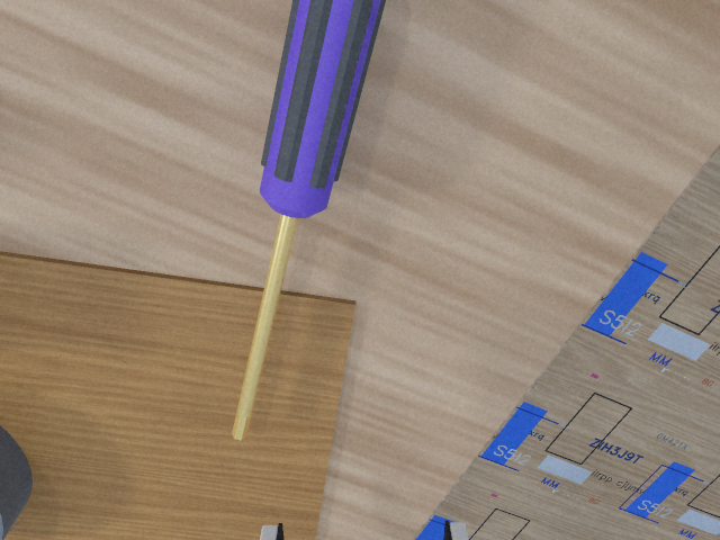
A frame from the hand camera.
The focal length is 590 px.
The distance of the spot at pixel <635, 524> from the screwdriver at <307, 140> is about 1264 mm.
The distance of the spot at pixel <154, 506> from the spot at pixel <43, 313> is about 86 mm.
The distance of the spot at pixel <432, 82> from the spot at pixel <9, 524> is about 198 mm.
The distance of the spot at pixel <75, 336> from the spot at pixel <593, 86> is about 162 mm.
